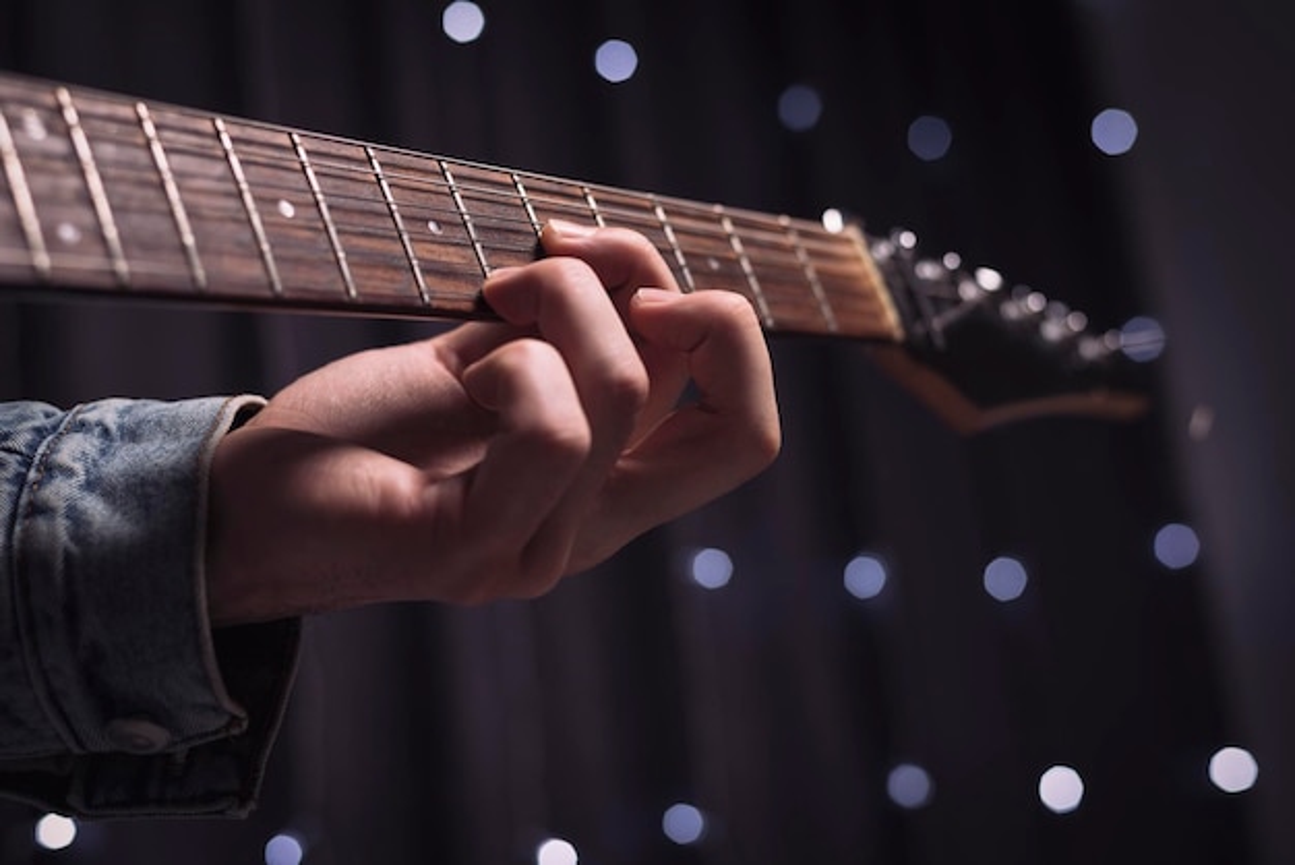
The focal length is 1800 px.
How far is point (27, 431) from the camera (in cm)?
45.6
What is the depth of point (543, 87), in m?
0.938
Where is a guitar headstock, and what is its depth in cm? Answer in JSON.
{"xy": [998, 346], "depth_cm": 70.1}
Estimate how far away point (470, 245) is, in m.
0.484
